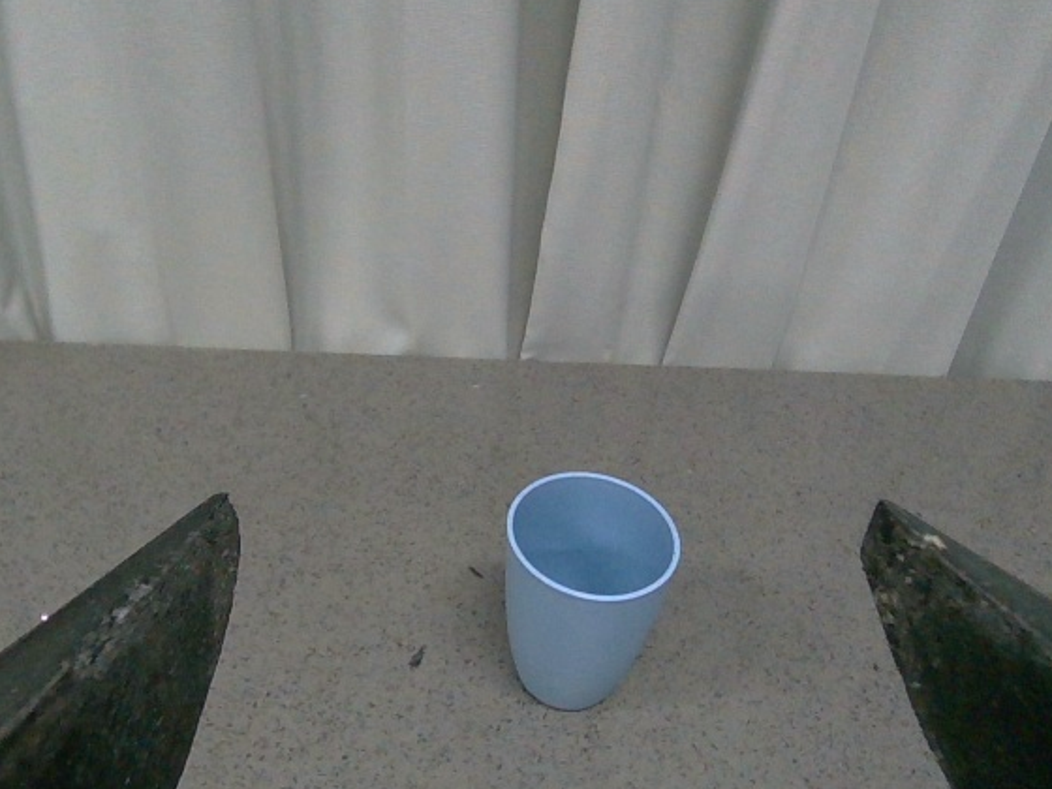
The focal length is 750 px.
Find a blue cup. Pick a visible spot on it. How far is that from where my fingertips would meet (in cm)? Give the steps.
Where the fingertips would meet: at (552, 521), depth ≈ 10.2 cm
Blue cup: at (592, 541), depth ≈ 39.6 cm
Forward = object depth - fingertip depth = 39.6 - 10.2 = 29.4 cm
Right of the fingertips ≈ 5.1 cm
Down from the fingertips ≈ 6.4 cm
Straight-line distance = √(forward² + right² + down²) = √(29.4² + 5.1² + 6.4²) = 30.5 cm
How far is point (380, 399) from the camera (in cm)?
60.2
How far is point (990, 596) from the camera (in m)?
0.078
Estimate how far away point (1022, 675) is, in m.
0.074
